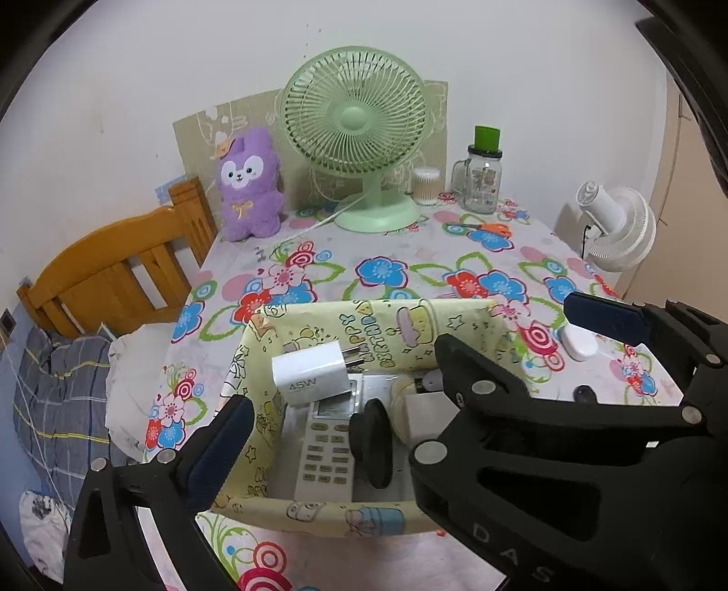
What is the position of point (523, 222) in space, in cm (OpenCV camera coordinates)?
(33.5, -20.5, 50.5)

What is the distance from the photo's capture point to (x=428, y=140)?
531mm

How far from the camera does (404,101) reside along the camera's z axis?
0.971 ft

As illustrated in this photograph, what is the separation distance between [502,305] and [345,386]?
0.773 feet

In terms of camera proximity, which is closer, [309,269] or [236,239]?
[309,269]

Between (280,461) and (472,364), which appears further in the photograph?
(280,461)

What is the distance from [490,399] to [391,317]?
14.8 centimetres

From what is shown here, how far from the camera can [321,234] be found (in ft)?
1.615

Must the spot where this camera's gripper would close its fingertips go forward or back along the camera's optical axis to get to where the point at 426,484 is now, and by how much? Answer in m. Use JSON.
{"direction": "back", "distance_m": 0.075}

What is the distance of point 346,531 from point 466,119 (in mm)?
726

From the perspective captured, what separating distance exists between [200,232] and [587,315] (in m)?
0.667

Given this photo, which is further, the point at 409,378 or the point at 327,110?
the point at 327,110

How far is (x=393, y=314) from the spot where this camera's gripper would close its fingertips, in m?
0.092

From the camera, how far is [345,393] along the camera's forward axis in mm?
236

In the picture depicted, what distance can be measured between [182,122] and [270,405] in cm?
59.6

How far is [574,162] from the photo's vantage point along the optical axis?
582 mm

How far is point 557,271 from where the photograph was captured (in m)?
0.382

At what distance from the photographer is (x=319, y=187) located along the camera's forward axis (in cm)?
57.0

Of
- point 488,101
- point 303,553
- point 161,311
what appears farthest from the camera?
point 161,311

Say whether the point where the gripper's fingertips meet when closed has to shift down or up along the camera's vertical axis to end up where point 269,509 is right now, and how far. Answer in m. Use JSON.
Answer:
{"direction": "down", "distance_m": 0.061}

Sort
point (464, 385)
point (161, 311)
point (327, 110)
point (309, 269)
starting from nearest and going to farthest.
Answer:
point (464, 385) < point (327, 110) < point (309, 269) < point (161, 311)

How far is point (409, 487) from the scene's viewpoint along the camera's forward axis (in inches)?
7.54

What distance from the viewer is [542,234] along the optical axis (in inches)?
18.36

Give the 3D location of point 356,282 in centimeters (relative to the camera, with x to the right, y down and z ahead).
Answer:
(-1.5, -4.9, 38.2)

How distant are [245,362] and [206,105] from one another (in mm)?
557

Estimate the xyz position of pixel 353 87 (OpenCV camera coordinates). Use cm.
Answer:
(-1.8, -30.5, 27.8)

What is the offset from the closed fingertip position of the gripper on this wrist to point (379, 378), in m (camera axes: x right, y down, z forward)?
(0.012, 0.022, 0.128)
